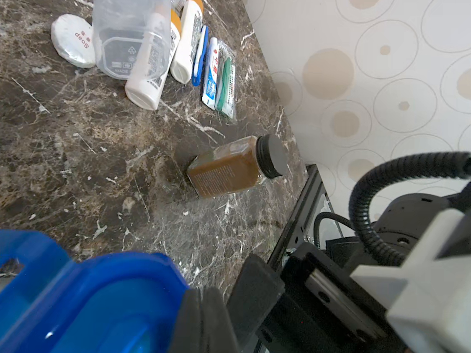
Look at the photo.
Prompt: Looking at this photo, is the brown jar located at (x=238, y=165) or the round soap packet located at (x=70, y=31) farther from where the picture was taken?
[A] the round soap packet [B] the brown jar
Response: B

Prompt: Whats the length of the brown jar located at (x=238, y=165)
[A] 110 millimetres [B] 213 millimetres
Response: A

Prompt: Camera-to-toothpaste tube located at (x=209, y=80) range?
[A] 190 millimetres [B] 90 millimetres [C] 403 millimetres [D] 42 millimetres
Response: C

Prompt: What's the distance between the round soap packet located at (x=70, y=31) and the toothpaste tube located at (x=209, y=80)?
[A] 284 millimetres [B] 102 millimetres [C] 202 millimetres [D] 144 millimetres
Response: C

